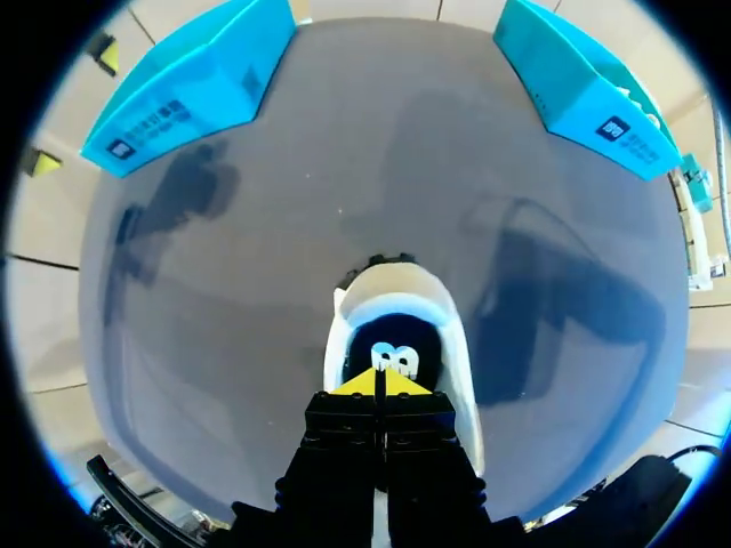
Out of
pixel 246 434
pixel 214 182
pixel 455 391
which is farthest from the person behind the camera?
pixel 214 182

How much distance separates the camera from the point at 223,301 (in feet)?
0.697

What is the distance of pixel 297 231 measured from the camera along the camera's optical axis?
0.720 feet

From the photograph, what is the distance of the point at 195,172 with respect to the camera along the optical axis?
8.83 inches

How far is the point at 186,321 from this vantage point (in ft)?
0.687

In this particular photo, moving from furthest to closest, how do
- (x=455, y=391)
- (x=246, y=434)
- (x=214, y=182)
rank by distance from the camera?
(x=214, y=182) → (x=246, y=434) → (x=455, y=391)

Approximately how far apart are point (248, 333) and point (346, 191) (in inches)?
6.81

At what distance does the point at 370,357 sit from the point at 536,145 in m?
0.326

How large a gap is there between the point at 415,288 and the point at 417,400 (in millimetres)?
47

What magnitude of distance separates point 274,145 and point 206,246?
5.49 inches

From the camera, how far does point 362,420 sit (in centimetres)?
7.2

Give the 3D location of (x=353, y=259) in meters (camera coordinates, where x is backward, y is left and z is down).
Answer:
(-0.218, 0.026, -0.019)

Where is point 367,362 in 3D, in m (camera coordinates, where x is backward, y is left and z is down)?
(-0.135, 0.009, 0.048)

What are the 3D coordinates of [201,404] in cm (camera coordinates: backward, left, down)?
(-20.1, 21.8, 15.0)

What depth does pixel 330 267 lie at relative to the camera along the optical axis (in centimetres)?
21.7

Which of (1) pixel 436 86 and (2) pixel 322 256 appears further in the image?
(1) pixel 436 86

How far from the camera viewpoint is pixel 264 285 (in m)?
0.215

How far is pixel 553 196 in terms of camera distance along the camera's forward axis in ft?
0.751

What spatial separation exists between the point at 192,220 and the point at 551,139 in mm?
492

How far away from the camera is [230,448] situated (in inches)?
7.76

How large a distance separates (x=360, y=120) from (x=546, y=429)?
17.26 inches

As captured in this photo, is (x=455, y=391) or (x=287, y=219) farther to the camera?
(x=287, y=219)

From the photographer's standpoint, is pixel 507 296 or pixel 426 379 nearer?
pixel 426 379
